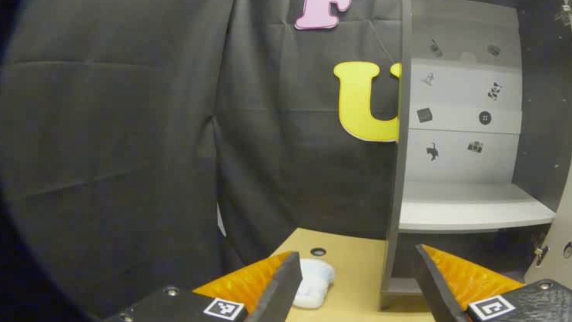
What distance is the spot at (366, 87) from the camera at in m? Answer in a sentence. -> The distance from the camera to the spot at (366, 87) comes out to 0.788 m.
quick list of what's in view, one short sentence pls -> A dark curtain with letter cutouts on it, an open cabinet, a wooden surface with a white object on it, and two gripper fingers.
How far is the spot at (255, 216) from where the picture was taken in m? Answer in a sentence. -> In camera coordinates, the spot at (255, 216) has a depth of 1.083 m.
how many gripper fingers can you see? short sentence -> There are two gripper fingers in view.
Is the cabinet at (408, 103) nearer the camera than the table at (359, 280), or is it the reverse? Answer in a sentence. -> Weighing the cabinet at (408, 103) against the table at (359, 280) for camera distance, the nearer is the cabinet.
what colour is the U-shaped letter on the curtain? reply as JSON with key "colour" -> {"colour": "yellow"}
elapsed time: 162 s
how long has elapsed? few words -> 162 s elapsed
